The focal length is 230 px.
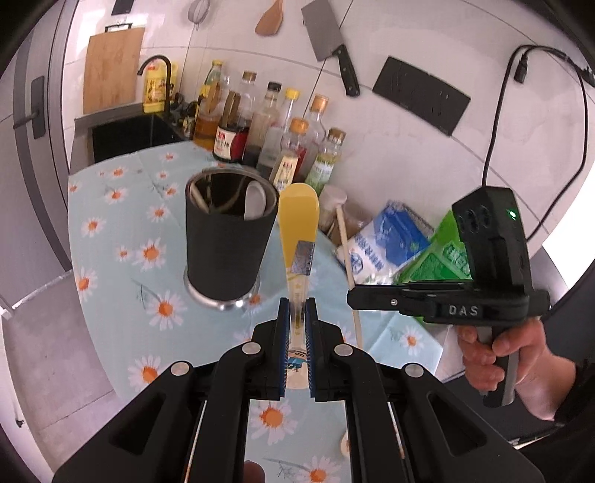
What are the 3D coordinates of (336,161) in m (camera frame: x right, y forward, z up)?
(0.082, 0.476, 0.190)

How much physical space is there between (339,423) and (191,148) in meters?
0.743

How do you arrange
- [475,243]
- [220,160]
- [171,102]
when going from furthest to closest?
[171,102] → [220,160] → [475,243]

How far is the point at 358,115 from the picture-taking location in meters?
0.398

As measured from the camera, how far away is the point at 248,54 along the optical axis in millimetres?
487

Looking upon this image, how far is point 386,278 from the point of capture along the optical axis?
430mm

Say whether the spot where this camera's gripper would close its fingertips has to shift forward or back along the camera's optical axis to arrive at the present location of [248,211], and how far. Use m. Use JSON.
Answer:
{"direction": "forward", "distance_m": 0.156}

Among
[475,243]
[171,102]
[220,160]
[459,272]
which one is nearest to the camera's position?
[475,243]

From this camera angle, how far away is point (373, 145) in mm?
407

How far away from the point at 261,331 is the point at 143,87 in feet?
3.731

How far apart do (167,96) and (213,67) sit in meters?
0.315

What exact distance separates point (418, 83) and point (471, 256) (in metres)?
0.323

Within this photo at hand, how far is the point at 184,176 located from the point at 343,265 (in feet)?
1.383

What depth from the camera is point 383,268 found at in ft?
1.376

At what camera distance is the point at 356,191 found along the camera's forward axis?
474mm

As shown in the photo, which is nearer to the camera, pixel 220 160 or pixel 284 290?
pixel 284 290

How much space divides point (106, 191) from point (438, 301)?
0.595 meters

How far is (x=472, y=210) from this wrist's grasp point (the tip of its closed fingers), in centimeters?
16.4

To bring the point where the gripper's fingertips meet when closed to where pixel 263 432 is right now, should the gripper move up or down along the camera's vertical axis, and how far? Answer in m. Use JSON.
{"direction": "down", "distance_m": 0.187}

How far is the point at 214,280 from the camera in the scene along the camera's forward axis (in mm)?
268

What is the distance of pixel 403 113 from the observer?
0.338 m

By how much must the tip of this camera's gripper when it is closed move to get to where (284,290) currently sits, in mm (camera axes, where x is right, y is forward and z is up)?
(-24, 237, -33)

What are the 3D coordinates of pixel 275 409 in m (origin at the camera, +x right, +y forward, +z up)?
(-0.029, 0.234, -0.201)

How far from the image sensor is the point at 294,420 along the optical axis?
0.753 feet

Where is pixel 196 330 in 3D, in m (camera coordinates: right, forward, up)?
(-0.138, 0.272, -0.110)

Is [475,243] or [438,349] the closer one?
[475,243]

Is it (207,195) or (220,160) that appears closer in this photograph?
(207,195)
